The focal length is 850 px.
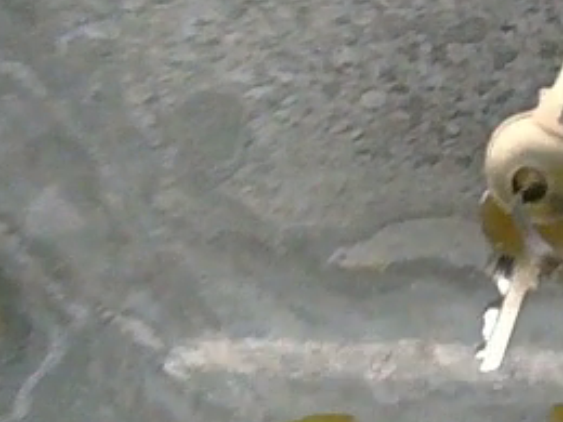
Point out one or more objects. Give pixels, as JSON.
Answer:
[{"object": "ring", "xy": [540, 178]}]

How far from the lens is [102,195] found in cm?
12.7

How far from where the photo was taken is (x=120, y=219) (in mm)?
127

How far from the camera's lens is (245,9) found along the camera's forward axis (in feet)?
0.354

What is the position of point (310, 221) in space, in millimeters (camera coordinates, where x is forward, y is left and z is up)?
(117, -4, -1)

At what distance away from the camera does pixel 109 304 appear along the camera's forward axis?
0.441 ft

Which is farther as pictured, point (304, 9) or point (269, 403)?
point (269, 403)

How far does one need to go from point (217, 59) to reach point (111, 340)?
4.9 cm

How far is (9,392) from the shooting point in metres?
0.148

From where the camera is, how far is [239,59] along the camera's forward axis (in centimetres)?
11.1

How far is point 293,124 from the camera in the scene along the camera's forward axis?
11.2cm

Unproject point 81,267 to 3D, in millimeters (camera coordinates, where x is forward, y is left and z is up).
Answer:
(133, 29, -8)

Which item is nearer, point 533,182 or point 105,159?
point 533,182

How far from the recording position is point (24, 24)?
0.120m

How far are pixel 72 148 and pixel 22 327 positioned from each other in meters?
0.033

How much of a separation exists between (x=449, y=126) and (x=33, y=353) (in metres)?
0.077

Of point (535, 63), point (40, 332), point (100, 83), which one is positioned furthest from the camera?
point (40, 332)
